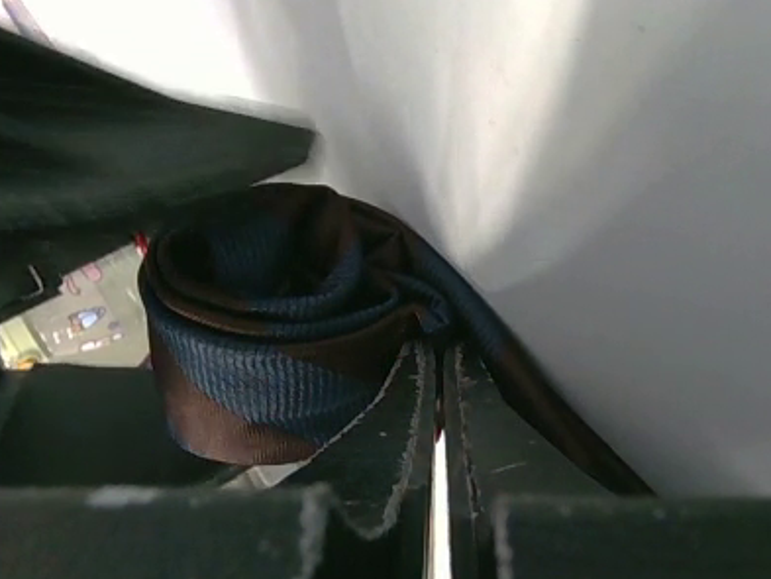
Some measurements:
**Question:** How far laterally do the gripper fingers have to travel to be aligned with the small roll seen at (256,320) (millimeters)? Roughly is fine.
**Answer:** left: 34

